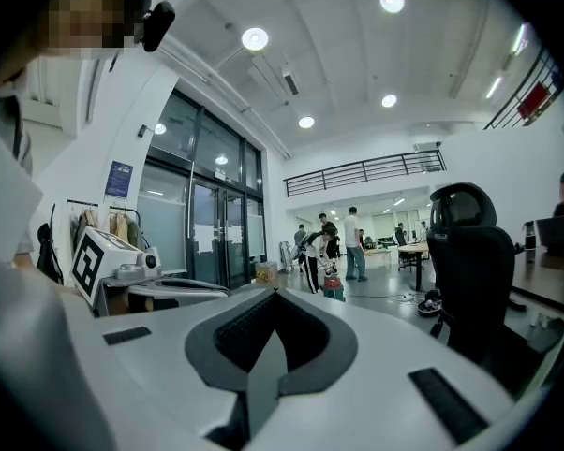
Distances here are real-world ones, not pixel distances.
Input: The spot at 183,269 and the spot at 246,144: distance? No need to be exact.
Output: 14 ft
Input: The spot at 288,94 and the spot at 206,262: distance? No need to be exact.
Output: 17 ft
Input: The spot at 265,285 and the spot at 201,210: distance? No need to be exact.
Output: 8 ft
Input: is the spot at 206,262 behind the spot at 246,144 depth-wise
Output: No
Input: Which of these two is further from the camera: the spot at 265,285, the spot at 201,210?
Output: The spot at 265,285
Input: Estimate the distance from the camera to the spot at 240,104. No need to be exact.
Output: 10 ft
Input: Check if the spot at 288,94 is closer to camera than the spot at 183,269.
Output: No
